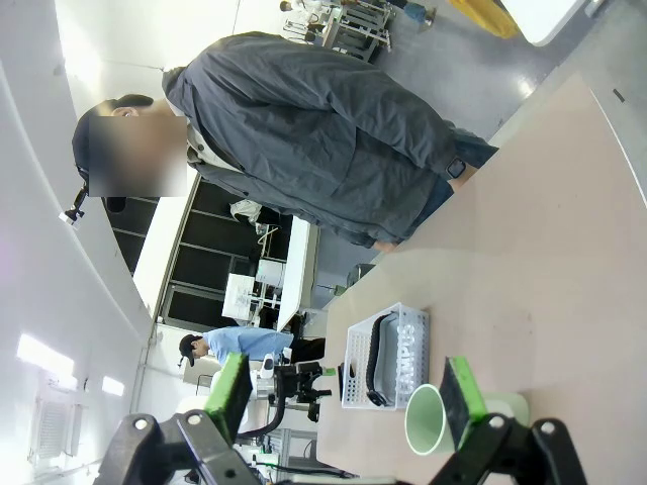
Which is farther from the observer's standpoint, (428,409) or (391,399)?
(391,399)

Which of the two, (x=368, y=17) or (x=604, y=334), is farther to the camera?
(x=368, y=17)

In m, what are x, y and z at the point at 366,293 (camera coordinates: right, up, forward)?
(0.126, -0.130, 1.076)

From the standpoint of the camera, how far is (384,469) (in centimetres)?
71.9

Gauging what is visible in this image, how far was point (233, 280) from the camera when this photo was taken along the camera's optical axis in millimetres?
5321

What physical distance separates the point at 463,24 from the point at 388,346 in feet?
8.654

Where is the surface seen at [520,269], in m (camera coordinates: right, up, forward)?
(0.296, -0.030, 0.498)

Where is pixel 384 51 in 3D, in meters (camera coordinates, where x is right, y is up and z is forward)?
(0.752, 2.461, 4.043)

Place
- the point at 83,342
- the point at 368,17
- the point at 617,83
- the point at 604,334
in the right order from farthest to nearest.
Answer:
the point at 368,17, the point at 83,342, the point at 617,83, the point at 604,334

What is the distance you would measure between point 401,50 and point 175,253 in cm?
457.4

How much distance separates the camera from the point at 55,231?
7.217ft

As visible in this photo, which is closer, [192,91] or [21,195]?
[192,91]

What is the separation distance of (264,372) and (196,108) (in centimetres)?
68.1

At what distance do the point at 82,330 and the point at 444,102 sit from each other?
3713 millimetres

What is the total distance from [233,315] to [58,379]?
2878 millimetres

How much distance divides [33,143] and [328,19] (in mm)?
3298

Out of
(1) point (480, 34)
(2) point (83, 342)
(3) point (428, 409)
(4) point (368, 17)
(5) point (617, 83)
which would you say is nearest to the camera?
(3) point (428, 409)

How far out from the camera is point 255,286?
17.753 ft

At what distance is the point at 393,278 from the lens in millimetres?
922

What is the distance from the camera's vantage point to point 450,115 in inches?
91.40

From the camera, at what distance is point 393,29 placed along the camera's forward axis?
385.0 centimetres

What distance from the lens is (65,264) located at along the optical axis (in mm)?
2454

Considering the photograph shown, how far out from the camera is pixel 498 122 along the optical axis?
1.790 metres
